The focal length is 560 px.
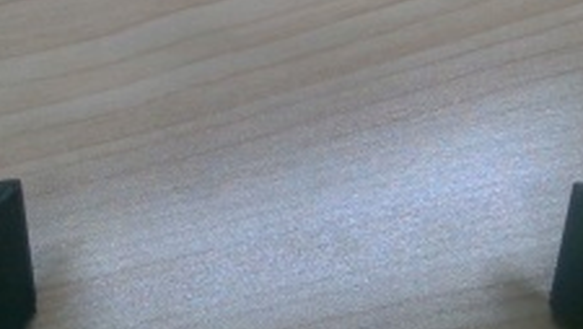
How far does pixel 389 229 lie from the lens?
10.8cm

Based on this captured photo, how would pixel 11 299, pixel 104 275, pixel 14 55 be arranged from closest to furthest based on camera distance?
pixel 11 299 → pixel 104 275 → pixel 14 55

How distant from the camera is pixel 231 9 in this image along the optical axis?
0.424 feet

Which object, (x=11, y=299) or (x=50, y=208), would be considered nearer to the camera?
(x=11, y=299)

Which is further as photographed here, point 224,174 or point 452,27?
point 452,27

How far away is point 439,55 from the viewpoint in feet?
0.418

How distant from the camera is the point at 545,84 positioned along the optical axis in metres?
0.126

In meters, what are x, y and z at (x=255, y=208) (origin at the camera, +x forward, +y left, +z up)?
(0.107, 0.007, -0.008)

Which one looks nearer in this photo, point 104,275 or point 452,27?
point 104,275

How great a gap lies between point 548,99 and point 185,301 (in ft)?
0.283

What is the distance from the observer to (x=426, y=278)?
0.104 m

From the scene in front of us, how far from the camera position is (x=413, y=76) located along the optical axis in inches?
4.88

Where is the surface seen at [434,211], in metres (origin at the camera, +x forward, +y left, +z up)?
(0.110, -0.027, -0.009)

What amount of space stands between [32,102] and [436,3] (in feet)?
0.306

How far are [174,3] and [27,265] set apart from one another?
0.071 metres

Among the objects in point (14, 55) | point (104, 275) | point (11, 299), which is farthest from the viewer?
point (14, 55)

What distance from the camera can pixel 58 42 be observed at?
0.121 metres

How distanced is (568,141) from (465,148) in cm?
2.2

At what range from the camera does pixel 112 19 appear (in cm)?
12.5

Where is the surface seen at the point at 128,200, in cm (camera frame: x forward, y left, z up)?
(10.5, 3.1, -0.7)

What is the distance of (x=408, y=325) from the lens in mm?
100

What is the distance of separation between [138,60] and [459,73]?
2.75 inches
